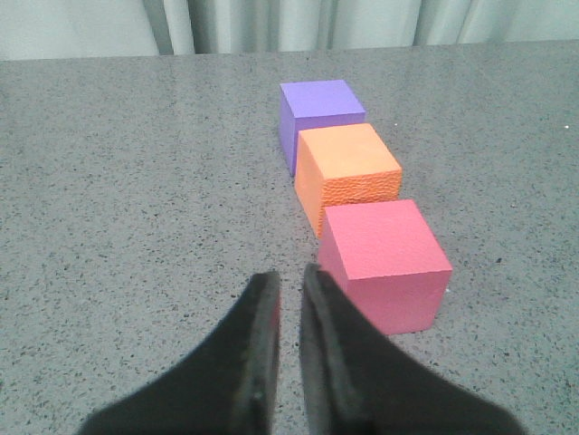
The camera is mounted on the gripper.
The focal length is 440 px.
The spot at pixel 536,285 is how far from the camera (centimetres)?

Approximately 31 centimetres.

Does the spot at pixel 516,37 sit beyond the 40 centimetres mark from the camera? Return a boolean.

True

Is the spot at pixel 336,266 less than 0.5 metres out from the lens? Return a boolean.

True

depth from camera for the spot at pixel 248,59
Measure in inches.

Approximately 23 inches.

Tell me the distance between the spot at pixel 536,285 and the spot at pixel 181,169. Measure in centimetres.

Approximately 29 centimetres.

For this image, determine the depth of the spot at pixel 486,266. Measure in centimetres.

Approximately 32 centimetres.

